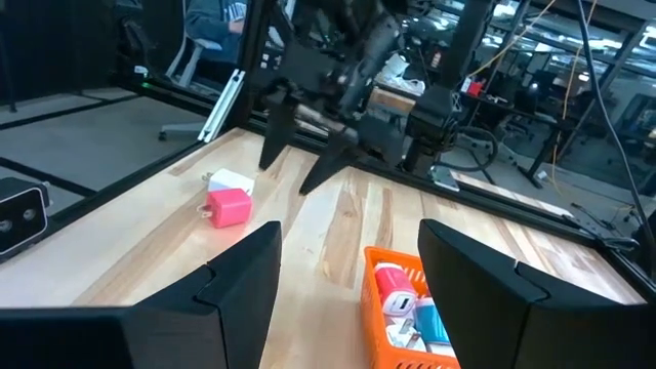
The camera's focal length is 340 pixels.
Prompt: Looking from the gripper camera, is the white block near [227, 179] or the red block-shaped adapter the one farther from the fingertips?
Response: white block

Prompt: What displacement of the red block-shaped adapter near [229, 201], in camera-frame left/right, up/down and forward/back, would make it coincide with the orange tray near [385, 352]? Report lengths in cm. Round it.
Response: right: 15 / down: 10 / back: 13

